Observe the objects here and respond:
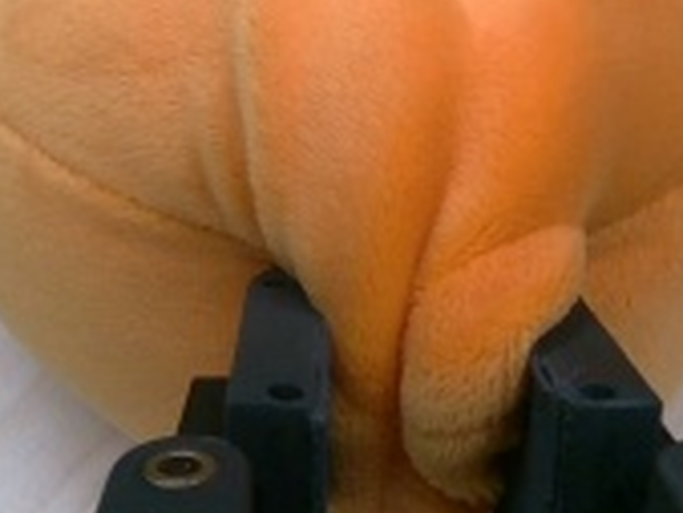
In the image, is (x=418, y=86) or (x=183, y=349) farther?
(x=183, y=349)

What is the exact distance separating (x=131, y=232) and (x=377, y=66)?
0.03m

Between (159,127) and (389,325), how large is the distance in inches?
1.16

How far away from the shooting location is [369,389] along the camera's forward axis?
0.09 m

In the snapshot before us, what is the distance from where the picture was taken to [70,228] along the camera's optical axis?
96 mm

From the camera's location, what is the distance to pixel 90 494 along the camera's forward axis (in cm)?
15.3

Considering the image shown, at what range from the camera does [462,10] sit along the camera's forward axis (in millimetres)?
78

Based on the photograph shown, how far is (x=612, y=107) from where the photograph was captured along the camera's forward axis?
0.270 ft

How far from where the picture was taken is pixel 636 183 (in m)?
0.09

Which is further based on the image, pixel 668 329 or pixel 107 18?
pixel 668 329

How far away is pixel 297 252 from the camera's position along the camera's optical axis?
3.33 inches

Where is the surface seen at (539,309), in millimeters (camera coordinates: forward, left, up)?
(83, -19, -5)

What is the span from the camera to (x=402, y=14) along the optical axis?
77mm

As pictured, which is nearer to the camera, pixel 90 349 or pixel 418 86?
pixel 418 86

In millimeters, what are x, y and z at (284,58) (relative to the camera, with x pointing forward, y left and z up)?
(79, 5, 18)

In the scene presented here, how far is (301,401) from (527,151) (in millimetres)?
30
